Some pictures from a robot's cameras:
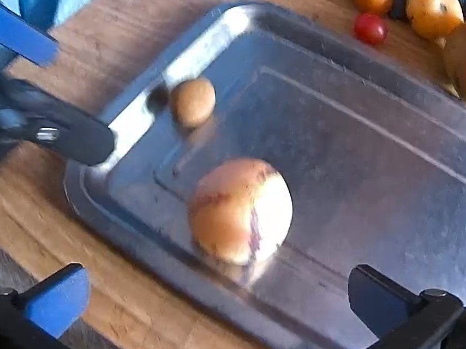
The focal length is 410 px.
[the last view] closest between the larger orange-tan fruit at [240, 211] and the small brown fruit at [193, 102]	The larger orange-tan fruit.
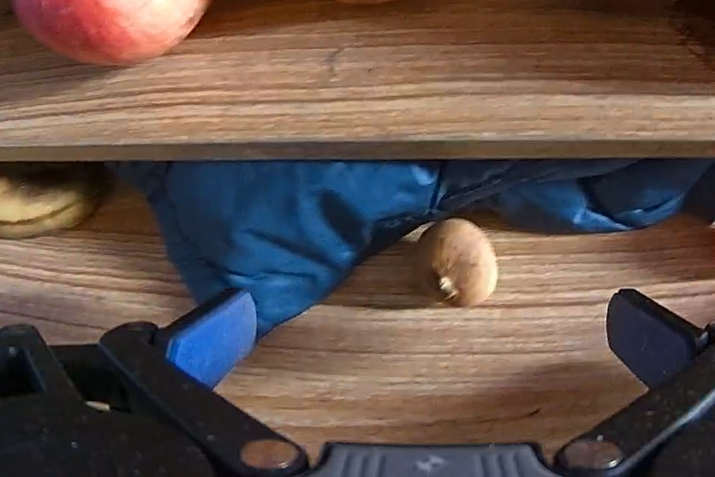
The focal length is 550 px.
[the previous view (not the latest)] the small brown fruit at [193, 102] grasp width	29 mm.
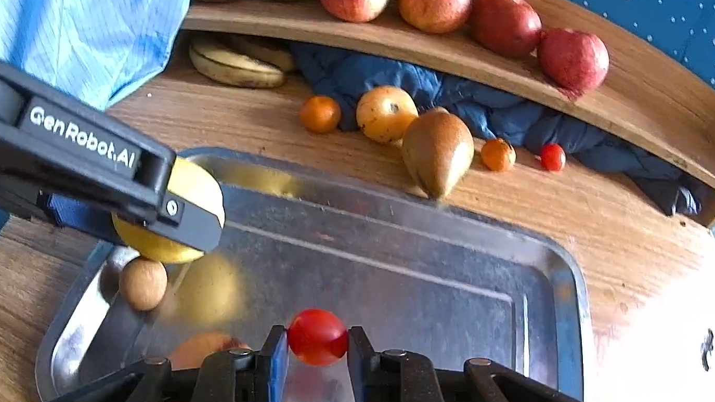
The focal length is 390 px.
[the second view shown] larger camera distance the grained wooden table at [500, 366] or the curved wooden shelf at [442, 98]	The grained wooden table.
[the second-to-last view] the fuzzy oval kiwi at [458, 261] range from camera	170 mm.
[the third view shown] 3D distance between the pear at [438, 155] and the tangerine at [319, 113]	102 mm.
